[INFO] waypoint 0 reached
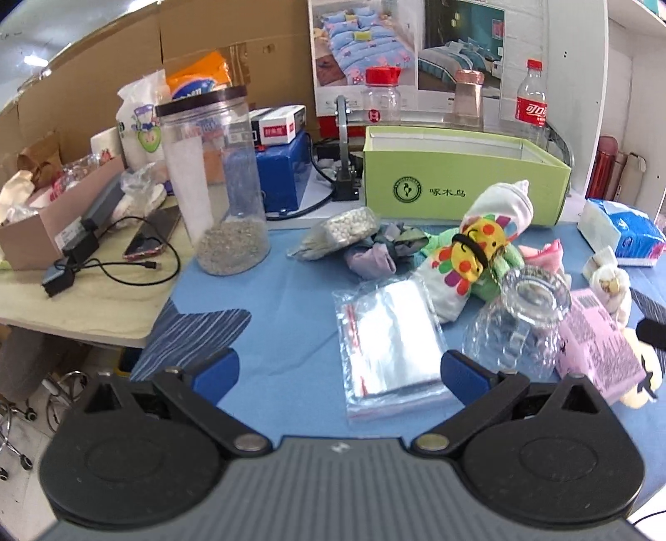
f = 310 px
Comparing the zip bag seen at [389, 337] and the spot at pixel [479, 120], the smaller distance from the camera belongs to the zip bag seen at [389, 337].
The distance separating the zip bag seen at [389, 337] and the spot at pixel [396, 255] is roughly 10.1cm.
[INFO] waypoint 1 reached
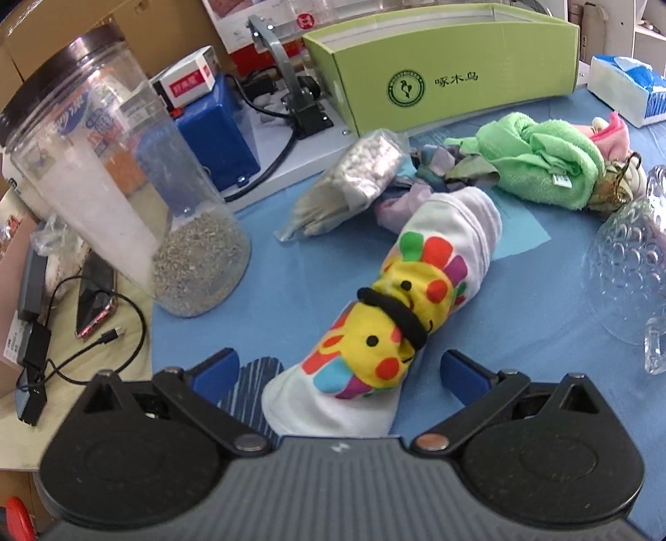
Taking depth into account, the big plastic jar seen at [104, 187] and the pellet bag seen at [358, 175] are 14.2cm apart.
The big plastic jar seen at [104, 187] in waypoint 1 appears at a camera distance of 12.0cm.
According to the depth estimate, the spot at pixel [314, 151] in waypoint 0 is 60.3cm from the camera.
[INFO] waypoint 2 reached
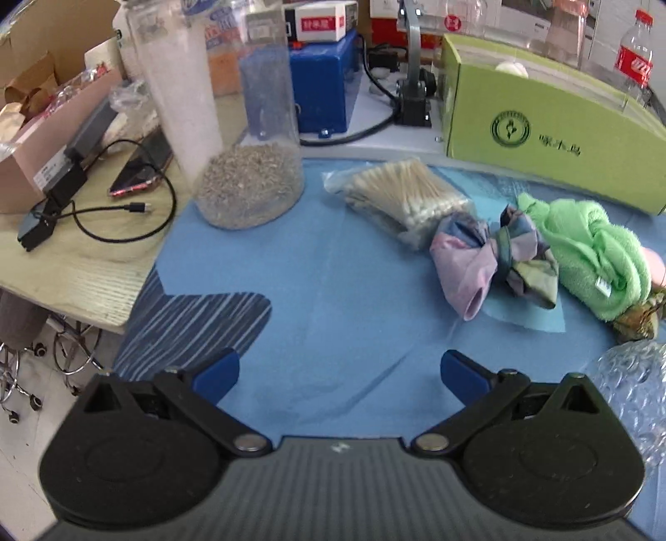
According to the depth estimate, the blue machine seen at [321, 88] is 23.6cm from the camera.
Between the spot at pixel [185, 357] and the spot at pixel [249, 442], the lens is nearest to the spot at pixel [249, 442].
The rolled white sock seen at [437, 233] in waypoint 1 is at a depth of 13.6cm.
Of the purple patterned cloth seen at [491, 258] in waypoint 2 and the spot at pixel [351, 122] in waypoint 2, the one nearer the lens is the purple patterned cloth seen at [491, 258] in waypoint 2.
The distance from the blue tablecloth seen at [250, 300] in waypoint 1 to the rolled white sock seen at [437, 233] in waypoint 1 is 13.5cm.
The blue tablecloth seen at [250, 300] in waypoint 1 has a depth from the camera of 20.9cm.
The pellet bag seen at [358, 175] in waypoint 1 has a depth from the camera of 17.2cm.
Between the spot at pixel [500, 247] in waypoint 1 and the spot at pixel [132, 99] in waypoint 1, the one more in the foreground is the spot at pixel [132, 99] in waypoint 1.
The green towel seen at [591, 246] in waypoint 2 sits 16.2cm from the camera.
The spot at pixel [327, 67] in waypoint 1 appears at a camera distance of 22.6cm.
